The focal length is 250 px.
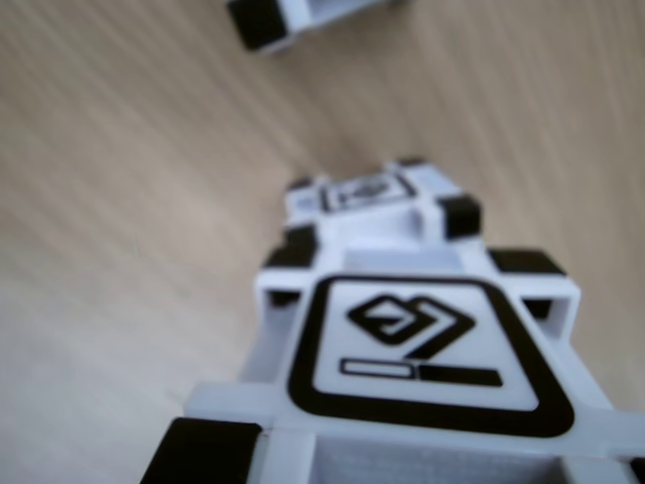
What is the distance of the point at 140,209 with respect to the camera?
0.353 feet

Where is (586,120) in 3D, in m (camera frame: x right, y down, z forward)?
(0.141, -0.063, 0.126)

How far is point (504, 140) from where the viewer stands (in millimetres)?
123

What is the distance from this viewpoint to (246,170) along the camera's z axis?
10.8 cm

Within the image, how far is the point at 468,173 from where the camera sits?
0.418ft

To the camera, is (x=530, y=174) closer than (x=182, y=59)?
No

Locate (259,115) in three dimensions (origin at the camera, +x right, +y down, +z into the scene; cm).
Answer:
(-2.3, -5.1, 10.1)

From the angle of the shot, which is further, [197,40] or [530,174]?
[530,174]

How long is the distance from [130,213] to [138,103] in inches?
1.75

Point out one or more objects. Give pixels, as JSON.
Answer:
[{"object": "top cube", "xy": [423, 353]}, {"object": "bottom cube", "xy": [378, 202]}]

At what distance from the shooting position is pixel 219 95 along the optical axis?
0.095 meters

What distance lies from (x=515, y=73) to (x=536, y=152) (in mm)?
43

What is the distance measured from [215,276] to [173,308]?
0.029 m

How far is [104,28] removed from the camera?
0.081m

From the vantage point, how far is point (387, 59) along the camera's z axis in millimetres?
100

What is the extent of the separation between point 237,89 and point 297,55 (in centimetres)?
2.6

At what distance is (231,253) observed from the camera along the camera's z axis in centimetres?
12.3
